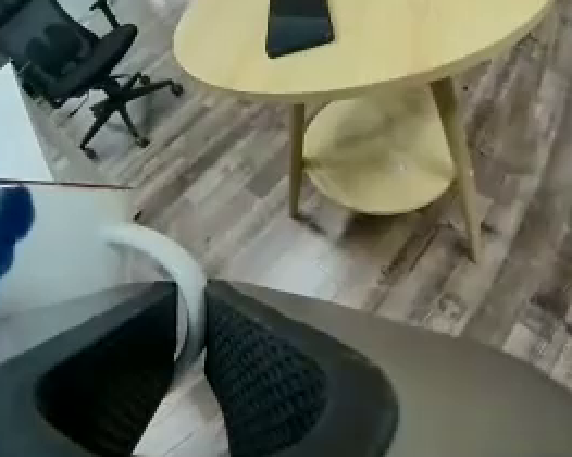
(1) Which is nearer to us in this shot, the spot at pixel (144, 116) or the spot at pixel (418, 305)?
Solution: spot at pixel (418, 305)
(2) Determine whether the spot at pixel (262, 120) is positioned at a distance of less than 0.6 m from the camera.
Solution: Nope.
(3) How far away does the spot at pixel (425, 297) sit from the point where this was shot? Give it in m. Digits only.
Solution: 0.86
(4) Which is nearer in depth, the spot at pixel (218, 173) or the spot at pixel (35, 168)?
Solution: spot at pixel (35, 168)
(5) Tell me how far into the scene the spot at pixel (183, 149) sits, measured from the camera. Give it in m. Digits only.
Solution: 1.41
